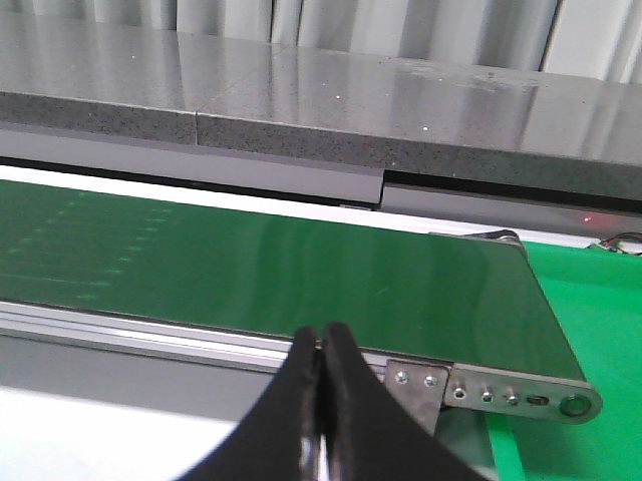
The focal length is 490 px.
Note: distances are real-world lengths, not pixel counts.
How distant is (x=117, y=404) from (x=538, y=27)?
1070 millimetres

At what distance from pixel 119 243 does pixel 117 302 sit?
7.0 cm

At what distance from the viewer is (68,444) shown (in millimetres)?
288

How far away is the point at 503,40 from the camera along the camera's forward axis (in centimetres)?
107.5

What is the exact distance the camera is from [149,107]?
56.4 centimetres

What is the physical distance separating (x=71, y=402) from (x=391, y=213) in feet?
1.34

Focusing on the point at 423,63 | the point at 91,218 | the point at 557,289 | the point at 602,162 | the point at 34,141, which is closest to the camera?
the point at 91,218

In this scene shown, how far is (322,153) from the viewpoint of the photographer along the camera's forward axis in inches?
22.31

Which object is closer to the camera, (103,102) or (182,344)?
(182,344)

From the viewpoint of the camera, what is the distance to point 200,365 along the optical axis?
0.34 m

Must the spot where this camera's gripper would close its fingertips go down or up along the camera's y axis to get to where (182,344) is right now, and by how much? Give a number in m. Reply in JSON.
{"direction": "down", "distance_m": 0.035}

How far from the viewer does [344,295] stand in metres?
0.32

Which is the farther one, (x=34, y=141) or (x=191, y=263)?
(x=34, y=141)

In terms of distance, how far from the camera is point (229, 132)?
1.858ft

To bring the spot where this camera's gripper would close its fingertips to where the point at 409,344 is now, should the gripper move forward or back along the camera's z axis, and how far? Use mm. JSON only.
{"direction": "forward", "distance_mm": 166}

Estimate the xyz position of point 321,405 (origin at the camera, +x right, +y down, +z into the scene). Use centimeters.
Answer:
(0.1, 3.2, 8.9)

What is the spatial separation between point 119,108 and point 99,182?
0.305 feet

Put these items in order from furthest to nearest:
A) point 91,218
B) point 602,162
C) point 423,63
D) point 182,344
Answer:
point 423,63, point 602,162, point 91,218, point 182,344

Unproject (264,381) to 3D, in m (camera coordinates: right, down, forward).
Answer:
(-0.037, 0.107, 0.348)

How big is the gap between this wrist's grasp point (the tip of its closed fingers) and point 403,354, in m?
0.17

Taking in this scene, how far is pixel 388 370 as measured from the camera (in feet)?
0.91

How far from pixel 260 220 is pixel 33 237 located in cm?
16.0

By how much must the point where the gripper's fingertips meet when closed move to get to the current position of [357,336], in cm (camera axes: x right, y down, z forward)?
(2.0, 3.0, 16.9)

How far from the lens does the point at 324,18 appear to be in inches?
42.58

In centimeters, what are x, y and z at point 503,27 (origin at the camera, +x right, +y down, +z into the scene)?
(39.5, -42.9, 106.2)

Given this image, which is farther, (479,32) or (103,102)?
(479,32)

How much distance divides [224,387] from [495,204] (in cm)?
40.2
